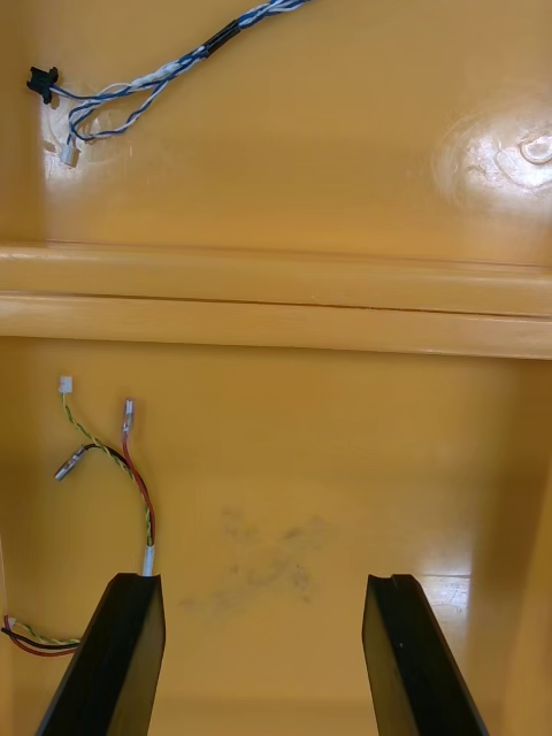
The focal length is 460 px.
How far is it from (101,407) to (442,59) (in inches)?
9.05

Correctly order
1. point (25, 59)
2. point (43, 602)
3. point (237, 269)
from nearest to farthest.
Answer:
1. point (237, 269)
2. point (25, 59)
3. point (43, 602)

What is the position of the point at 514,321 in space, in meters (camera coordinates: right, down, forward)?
(0.089, -0.017, 0.162)

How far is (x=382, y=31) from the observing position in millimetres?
198

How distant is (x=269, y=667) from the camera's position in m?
0.269

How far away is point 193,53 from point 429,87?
0.106 m

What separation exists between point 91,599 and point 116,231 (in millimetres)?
205

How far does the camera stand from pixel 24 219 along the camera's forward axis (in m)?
0.213

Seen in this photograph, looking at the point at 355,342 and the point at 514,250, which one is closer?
the point at 355,342

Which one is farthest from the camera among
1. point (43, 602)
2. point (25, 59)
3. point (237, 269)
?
point (43, 602)

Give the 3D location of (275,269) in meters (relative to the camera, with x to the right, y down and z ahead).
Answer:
(0.003, -0.034, 0.158)

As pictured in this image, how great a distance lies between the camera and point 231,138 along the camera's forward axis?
206mm

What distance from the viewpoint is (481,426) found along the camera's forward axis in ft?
0.785

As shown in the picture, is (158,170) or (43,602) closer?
(158,170)

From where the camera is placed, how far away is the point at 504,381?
0.769ft

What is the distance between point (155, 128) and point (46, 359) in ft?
0.403

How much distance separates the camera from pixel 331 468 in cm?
24.3

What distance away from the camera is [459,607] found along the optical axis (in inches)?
10.36

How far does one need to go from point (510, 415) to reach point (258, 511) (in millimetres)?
144

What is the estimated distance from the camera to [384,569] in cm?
25.7

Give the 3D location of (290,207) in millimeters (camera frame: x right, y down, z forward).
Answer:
(11, -75, 213)

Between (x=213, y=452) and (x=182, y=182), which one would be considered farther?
(x=213, y=452)

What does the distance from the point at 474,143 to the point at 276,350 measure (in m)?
0.134
